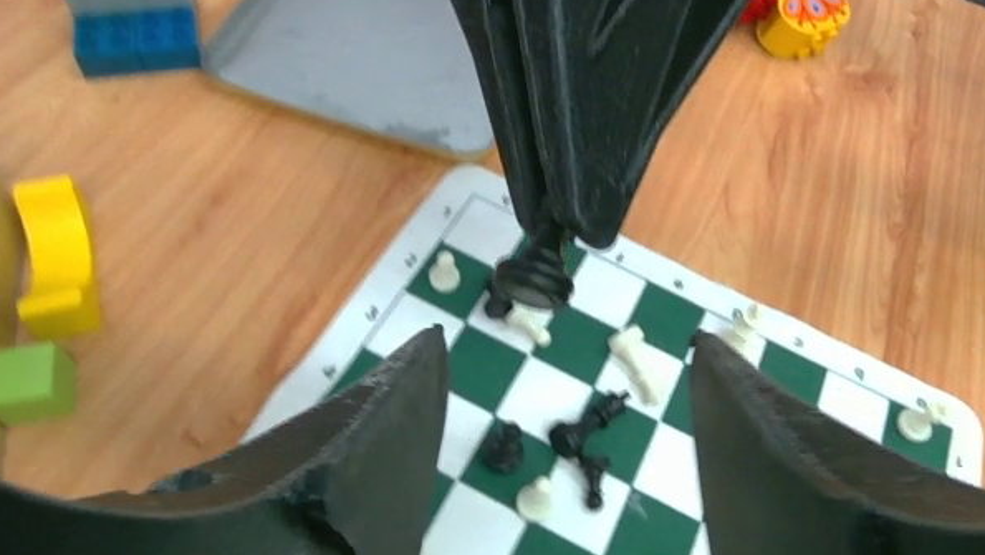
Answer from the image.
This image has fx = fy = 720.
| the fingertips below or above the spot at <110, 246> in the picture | below |
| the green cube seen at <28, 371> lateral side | left |
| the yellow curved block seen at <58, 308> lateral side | left |
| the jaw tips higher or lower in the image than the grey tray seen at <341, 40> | lower |
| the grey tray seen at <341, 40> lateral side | left |
